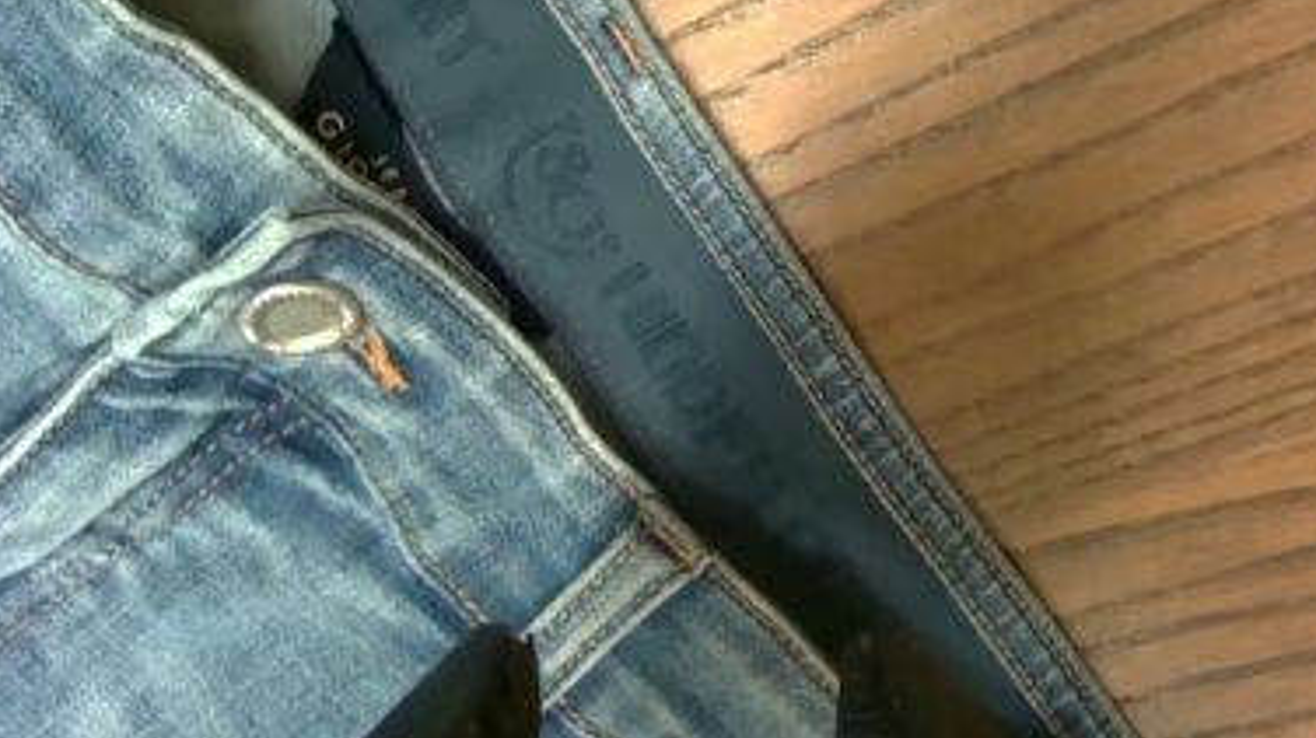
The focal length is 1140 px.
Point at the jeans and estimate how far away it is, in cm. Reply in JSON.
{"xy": [89, 445], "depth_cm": 17.8}
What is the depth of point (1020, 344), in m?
0.174
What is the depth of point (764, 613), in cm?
17.8
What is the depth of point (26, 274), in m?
0.174
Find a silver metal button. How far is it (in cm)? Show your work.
Location: (299, 316)
Endpoints: (239, 320), (362, 320)
Size in the image = 362 - 239 = 123 px
Actual size: about 1.8 cm
Distance from the camera = focal length * actual size / size in the image = 1140 * 1.8 / 123 = 16.7 cm
